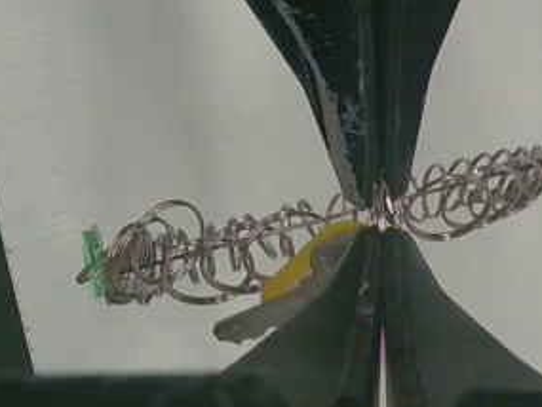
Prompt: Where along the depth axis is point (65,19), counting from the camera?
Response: 462 millimeters

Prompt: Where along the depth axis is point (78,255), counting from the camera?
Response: 451 millimeters

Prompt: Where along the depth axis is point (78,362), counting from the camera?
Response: 446 millimeters

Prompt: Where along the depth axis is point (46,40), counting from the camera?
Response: 459 millimeters

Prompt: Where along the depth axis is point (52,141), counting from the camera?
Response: 455 millimeters

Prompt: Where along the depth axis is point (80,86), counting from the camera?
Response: 460 millimeters

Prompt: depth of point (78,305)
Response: 449 millimeters

